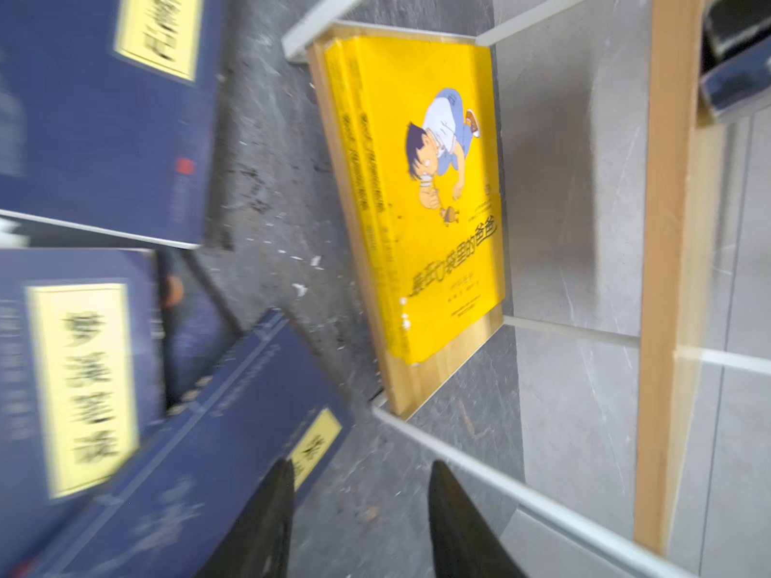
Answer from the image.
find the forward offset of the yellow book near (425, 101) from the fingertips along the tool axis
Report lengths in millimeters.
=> Around 203 millimeters to go.
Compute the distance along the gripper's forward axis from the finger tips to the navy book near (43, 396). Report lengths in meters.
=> Looks like 0.046 meters.
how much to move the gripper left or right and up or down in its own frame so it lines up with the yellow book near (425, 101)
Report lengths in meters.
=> To center the yellow book near (425, 101) on the tool axis, the gripper moves 0.049 meters to the right and 0.096 meters up.
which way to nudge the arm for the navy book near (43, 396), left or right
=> Easy: left.
